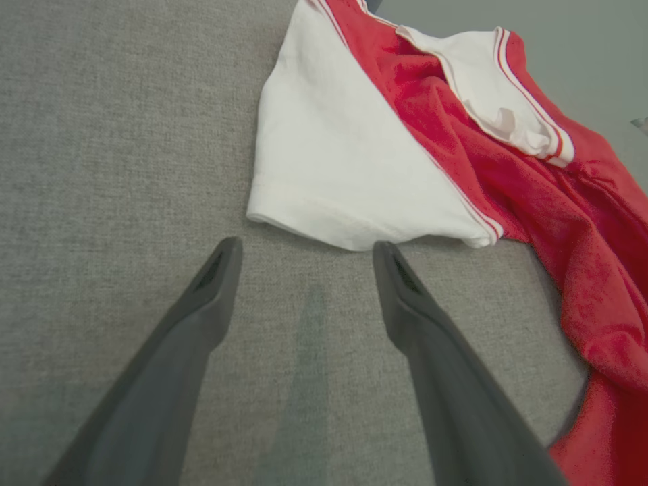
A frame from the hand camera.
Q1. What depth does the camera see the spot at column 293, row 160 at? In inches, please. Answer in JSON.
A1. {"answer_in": 6}

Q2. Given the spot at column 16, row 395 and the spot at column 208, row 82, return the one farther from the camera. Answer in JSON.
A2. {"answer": "spot at column 208, row 82"}

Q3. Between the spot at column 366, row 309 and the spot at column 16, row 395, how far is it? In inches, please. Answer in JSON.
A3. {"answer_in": 5}

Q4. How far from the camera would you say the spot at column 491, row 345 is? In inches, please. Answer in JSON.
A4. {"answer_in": 7}

